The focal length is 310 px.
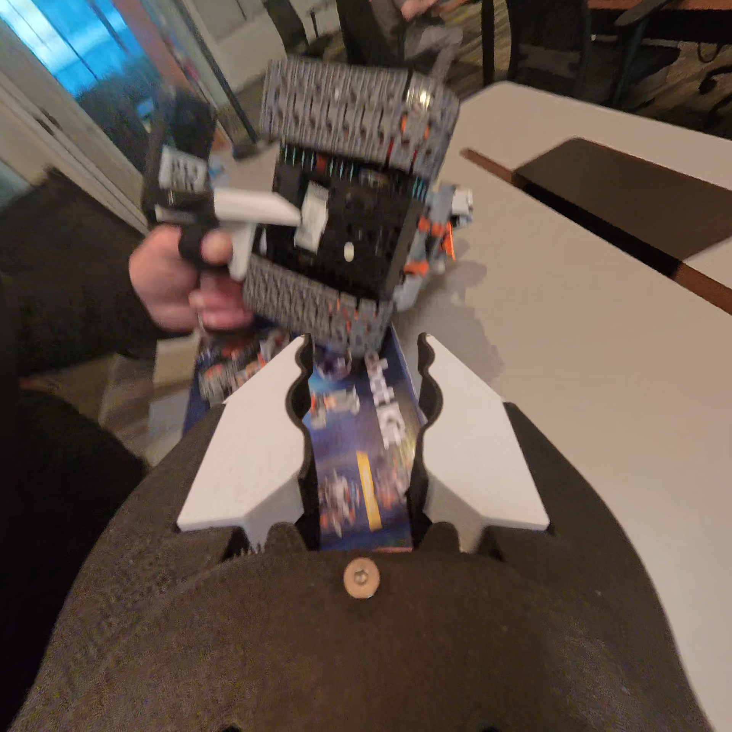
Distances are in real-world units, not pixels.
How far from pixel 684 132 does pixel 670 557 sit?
469mm

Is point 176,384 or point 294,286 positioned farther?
point 176,384

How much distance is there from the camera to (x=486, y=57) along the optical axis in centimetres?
251.0

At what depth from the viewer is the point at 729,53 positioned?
6.061 ft

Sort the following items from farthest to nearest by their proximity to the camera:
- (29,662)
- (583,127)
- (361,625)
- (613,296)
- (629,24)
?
1. (629,24)
2. (583,127)
3. (613,296)
4. (29,662)
5. (361,625)

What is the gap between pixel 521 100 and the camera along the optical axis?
0.525 m

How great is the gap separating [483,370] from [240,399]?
246 mm

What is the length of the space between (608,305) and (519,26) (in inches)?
71.35

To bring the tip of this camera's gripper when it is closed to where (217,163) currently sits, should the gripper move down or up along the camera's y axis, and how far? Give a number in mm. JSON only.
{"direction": "up", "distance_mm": 726}

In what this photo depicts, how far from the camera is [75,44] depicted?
350.5 cm

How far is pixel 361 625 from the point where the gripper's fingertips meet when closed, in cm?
12.0

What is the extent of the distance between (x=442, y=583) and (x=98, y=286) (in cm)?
38.1

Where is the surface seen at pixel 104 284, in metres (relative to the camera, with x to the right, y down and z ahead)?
(-0.251, -0.078, 0.294)

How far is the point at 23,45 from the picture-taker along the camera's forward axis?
123.28 inches

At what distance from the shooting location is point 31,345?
0.986 ft

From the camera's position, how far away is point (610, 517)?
63 mm

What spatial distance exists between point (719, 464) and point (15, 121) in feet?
14.867

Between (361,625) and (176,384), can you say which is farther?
(176,384)

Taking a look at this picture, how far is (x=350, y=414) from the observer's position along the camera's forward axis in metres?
0.244

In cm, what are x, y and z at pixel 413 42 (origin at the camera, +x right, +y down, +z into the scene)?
(36.1, -248.2, 235.3)

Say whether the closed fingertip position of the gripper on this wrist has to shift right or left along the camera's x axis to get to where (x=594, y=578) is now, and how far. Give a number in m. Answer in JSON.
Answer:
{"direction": "right", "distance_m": 0.039}

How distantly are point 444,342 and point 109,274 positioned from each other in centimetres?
33.5

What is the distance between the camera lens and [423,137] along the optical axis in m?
0.160

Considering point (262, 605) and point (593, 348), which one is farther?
point (593, 348)

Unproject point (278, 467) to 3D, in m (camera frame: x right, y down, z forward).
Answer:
(-0.020, 0.024, 0.072)

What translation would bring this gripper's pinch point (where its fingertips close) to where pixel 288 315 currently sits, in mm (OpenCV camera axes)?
(-58, -23, 75)

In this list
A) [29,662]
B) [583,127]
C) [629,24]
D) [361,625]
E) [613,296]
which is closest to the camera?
[361,625]
